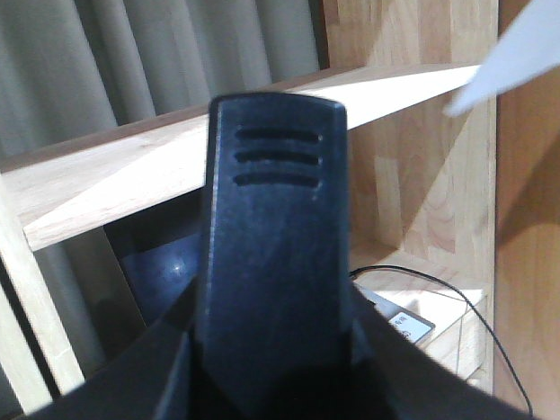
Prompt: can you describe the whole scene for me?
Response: the camera looks past a dark gripper part in the middle at a light wooden shelf or desk unit, which appears tilted. a small silver device with a white label sits on the wood near a black cable. grey curtain-like folds hang behind on the left, and something pale and blurry pokes in at the upper right.

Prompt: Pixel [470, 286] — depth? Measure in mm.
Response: 699 millimetres.

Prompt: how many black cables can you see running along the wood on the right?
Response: just one

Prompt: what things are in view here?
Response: a big dark gripper part with three slots, a wooden shelf unit, a silver device with a label, a black cable, a dark panel and a grey curtain.

